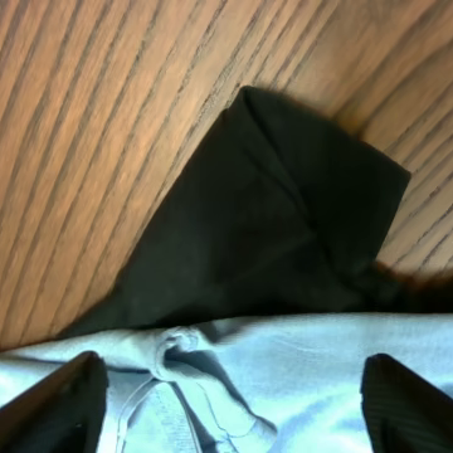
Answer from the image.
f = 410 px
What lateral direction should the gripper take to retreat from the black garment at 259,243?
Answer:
left
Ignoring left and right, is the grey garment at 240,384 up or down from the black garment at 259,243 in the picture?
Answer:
down
